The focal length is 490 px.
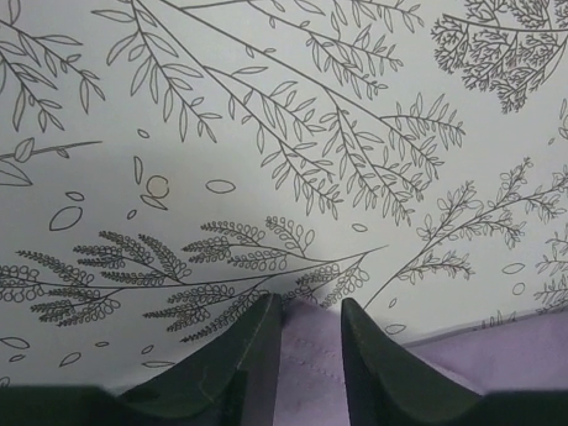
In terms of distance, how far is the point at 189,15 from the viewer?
119mm

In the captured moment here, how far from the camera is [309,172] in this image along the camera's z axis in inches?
5.60

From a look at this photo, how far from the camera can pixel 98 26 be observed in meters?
0.114

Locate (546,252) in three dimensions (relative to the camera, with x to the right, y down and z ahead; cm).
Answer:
(10.7, 1.6, 18.9)

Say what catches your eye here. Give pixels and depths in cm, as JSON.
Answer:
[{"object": "lavender shirt", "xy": [303, 403], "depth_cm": 16.2}]

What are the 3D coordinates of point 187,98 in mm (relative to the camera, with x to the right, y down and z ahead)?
(-24, -28, 125)

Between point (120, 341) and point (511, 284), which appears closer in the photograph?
point (120, 341)

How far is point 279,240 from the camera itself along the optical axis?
0.145m

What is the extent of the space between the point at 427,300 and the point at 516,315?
1.99 inches

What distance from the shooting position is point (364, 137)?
145 mm

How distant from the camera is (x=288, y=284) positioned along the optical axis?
0.494 feet

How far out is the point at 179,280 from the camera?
13.8 centimetres

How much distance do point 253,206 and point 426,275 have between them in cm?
7.1

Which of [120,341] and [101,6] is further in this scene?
[120,341]

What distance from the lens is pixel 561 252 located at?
19.3cm

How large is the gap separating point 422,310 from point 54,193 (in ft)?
0.414

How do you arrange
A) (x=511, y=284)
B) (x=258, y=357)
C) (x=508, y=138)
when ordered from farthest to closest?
(x=511, y=284)
(x=508, y=138)
(x=258, y=357)

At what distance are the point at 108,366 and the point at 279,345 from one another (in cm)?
5.1
